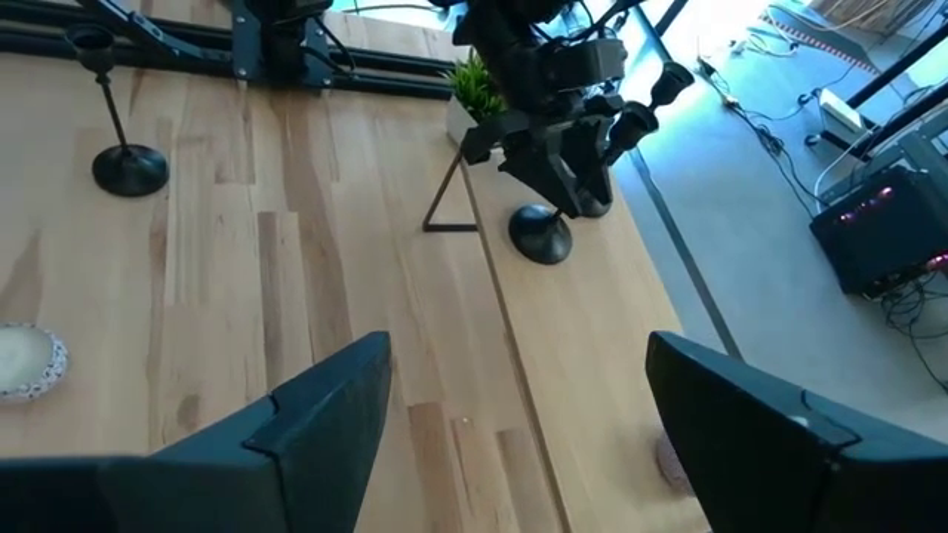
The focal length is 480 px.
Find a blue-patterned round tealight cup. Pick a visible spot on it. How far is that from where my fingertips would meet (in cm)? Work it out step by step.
Where the fingertips would meet: at (529, 348), depth ~ 10.9 cm
Blue-patterned round tealight cup: at (40, 372), depth ~ 38.0 cm
Forward = object depth - fingertip depth = 38.0 - 10.9 = 27.1 cm
Right of the fingertips ~ -36.6 cm
Down from the fingertips ~ 6.6 cm
Distance = sqrt(forward**2 + right**2 + down**2) = sqrt(27.1**2 + (-36.6)**2 + 6.6**2) = 46.0 cm
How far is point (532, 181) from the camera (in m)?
0.423
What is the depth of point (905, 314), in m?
2.455
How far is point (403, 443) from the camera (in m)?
0.487
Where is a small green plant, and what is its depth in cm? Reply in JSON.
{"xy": [471, 83], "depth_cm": 64.5}
